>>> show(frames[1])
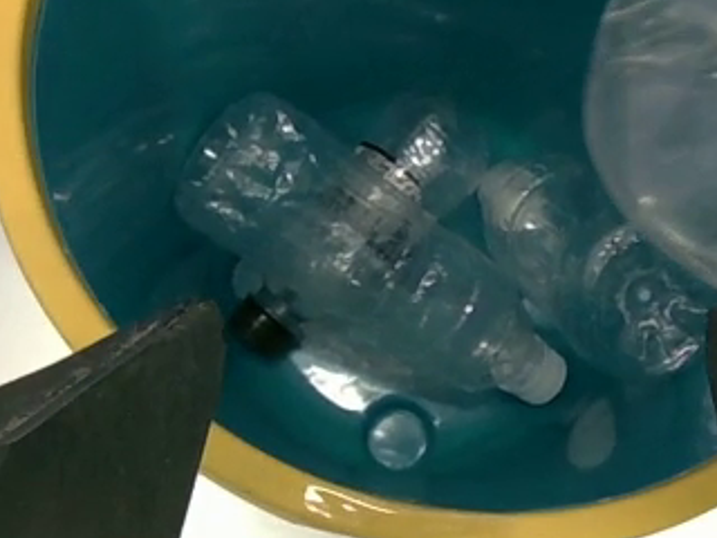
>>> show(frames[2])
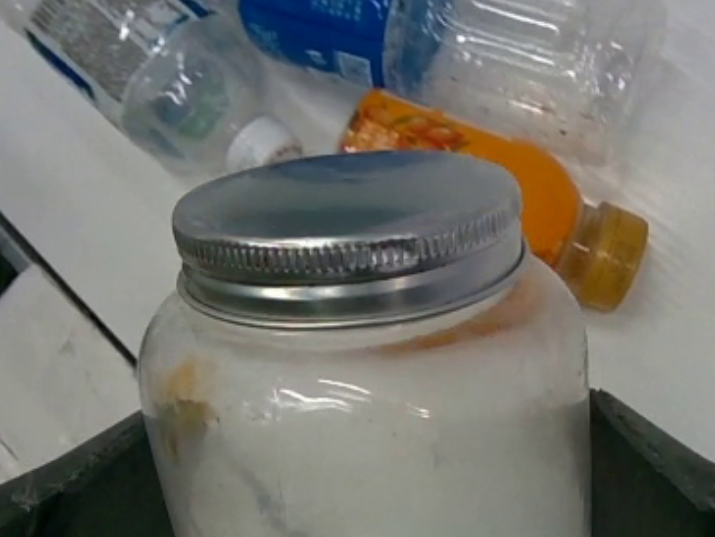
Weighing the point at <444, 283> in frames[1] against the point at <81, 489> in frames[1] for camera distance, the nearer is the point at <81, 489> in frames[1].
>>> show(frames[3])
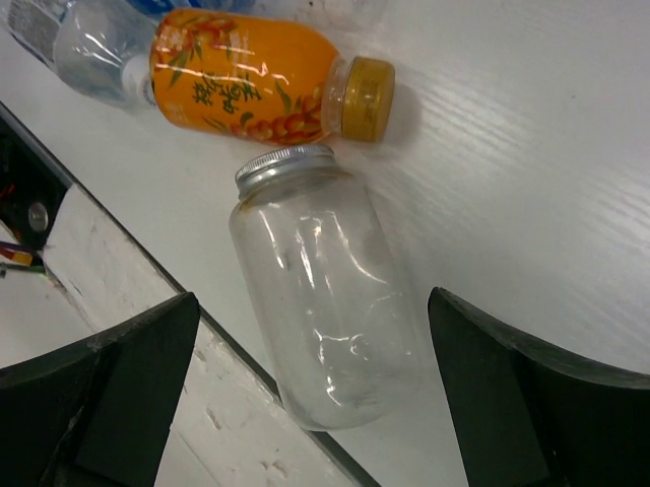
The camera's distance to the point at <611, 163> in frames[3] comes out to 17.1 cm.
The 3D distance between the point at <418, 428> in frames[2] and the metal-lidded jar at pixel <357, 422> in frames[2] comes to 0.8 cm.
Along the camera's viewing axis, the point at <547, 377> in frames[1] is 41.7 cm out.
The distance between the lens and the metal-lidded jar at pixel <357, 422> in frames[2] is 9.8 cm.
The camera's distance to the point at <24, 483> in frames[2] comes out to 10.3 cm.
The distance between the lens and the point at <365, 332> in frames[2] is 9.9 cm.
